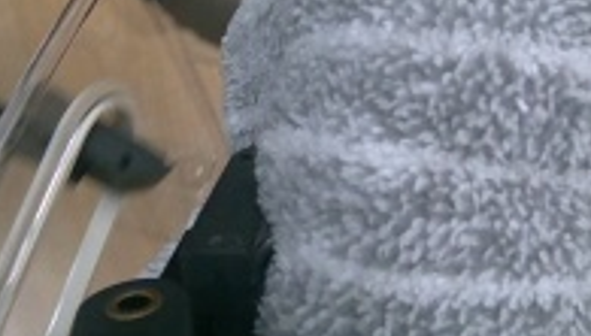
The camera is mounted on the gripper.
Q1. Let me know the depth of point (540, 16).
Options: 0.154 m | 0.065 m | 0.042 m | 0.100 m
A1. 0.065 m

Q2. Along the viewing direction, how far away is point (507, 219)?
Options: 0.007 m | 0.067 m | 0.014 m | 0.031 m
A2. 0.067 m

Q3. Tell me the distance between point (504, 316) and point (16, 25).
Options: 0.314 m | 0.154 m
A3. 0.314 m

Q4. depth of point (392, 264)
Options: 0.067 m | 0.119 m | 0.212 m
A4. 0.067 m

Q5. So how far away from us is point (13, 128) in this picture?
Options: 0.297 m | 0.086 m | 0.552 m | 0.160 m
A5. 0.160 m

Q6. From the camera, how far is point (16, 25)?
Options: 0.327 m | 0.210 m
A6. 0.327 m

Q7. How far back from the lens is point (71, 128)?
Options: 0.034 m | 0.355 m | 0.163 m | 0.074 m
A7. 0.163 m

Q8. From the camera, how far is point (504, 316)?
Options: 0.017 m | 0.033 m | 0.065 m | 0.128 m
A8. 0.065 m

